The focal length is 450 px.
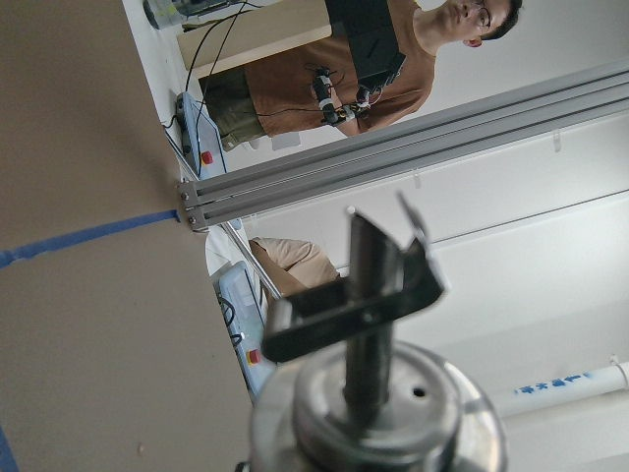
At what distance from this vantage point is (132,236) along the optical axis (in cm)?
45.5

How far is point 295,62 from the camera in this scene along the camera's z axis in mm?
1494

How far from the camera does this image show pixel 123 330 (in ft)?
1.294

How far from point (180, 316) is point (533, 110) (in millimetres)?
487

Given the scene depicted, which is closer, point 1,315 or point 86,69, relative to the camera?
point 1,315

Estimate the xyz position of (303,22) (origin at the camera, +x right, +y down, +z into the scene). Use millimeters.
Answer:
(-32, -549, 1174)

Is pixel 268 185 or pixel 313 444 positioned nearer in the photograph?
pixel 313 444

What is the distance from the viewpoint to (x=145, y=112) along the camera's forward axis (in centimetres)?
57.4

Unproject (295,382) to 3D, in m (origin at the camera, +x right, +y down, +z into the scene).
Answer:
(-0.009, 0.064, 0.196)

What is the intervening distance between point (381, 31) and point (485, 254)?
5.653ft

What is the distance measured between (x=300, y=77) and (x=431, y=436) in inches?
57.81

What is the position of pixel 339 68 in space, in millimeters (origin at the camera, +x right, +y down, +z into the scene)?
(79, -547, 1497)

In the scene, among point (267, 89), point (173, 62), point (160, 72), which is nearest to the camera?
point (160, 72)

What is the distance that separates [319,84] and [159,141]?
38.09 inches

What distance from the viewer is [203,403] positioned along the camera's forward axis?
51.3cm

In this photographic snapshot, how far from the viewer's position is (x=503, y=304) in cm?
259.4

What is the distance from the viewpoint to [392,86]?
1.653 m

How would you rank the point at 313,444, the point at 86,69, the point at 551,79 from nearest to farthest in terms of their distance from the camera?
the point at 313,444, the point at 86,69, the point at 551,79

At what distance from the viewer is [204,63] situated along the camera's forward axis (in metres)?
1.196

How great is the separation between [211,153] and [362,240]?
39.38 inches

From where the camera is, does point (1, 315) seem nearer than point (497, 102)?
Yes

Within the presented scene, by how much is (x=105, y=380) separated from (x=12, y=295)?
10.4cm

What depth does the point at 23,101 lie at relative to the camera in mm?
346
